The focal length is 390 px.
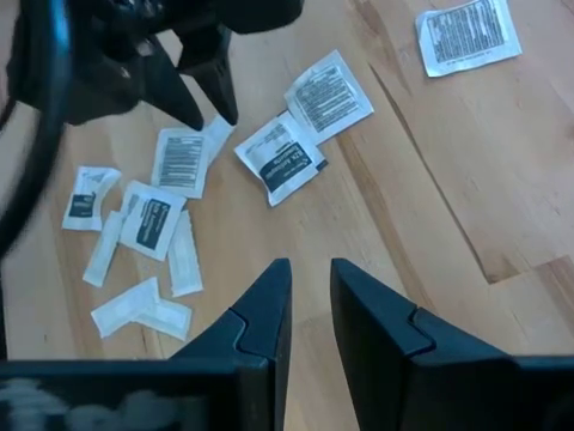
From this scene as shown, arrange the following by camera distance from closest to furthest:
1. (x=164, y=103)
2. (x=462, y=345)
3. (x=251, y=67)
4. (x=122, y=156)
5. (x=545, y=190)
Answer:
(x=462, y=345) < (x=545, y=190) < (x=164, y=103) < (x=251, y=67) < (x=122, y=156)

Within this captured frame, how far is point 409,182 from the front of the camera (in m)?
0.248

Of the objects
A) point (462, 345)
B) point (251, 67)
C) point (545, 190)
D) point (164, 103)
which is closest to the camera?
point (462, 345)

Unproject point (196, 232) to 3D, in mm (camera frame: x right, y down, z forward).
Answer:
(-67, 13, 289)

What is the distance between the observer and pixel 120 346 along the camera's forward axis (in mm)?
287

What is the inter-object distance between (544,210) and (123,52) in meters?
0.232

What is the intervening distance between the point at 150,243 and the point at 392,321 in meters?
0.259

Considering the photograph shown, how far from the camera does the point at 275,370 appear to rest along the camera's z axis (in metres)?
0.062

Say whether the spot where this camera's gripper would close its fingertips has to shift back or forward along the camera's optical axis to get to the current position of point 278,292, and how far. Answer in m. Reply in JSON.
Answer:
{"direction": "back", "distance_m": 0.027}

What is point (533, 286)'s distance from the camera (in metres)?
0.214

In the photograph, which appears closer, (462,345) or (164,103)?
(462,345)

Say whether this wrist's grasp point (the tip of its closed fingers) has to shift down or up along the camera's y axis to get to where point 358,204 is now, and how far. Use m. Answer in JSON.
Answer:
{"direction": "up", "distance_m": 0.025}

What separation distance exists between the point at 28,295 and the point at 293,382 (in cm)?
24.3

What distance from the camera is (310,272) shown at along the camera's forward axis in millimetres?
255

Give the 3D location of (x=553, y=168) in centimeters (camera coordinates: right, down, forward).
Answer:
(15.3, -2.7, 22.4)

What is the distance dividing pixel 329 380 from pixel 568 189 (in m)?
0.176

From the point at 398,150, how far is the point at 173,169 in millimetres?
171

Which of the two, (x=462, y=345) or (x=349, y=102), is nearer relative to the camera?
(x=462, y=345)

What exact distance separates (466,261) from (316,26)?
0.204 m

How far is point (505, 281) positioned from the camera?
8.60 inches

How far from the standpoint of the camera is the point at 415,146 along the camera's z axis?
9.95 inches

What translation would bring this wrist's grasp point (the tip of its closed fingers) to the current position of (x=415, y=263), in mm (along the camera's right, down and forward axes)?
(68, 11, 127)

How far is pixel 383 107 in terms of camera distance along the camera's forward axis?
0.266 meters

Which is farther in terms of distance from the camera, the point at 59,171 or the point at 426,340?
the point at 59,171

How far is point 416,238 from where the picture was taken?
239 mm

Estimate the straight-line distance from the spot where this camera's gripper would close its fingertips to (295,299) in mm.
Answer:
149

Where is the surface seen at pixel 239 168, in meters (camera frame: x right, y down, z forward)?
(-0.035, -0.035, 0.291)
